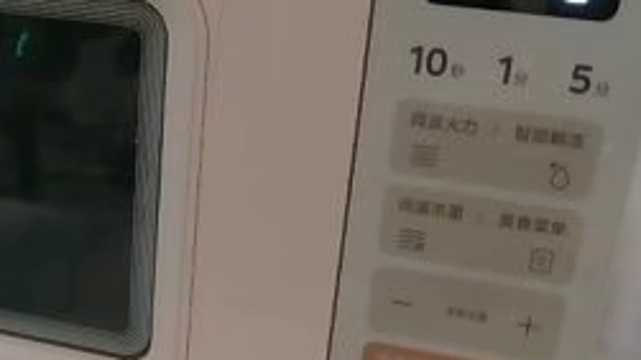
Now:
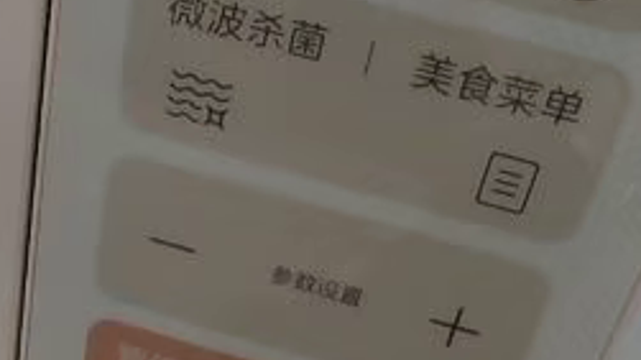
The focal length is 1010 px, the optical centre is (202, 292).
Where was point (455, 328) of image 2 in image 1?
[528, 326]
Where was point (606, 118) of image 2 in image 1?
[576, 232]
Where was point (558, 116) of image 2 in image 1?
[557, 232]
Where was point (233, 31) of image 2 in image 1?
[425, 211]
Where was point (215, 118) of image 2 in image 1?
[419, 246]
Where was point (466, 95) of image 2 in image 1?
[520, 228]
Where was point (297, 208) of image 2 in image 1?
[455, 280]
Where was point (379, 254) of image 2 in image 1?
[492, 296]
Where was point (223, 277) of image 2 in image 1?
[425, 314]
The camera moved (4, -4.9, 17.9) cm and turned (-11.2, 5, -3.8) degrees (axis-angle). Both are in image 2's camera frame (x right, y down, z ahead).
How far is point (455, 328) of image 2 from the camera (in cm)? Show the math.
Match in image 1: (528, 326)
Lens distortion: small
Corrected for the turn = (528, 326) rotated by (11.2, -5, 3.8) degrees = (439, 147)
Shift in y = 147 - 328 = -181 px
Pixels from centre = 147 - 292 = -145 px
Depth = (focal length × move down - pixels from centre × move ahead) / shift = (1010 × (-4.9) - (-145) × 17.9) / (-181) = (-4949 - (-2595.5)) / (-181) = -2353.5 / (-181) = 13.0 cm
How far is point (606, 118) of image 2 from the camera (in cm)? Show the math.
Match in image 1: (576, 232)
Lens distortion: small
Corrected for the turn = (576, 232) rotated by (11.2, -5, 3.8) degrees = (497, 56)
Shift in x = 497 - 606 = -109 px
Pixels from centre = 497 - 202 = 295 px
Depth = (focal length × move right - pixels from centre × move ahead) / shift = (1010 × 4 - 295 × 17.9) / (-109) = (4040 - 5280.5) / (-109) = -1240.5 / (-109) = 11.4 cm
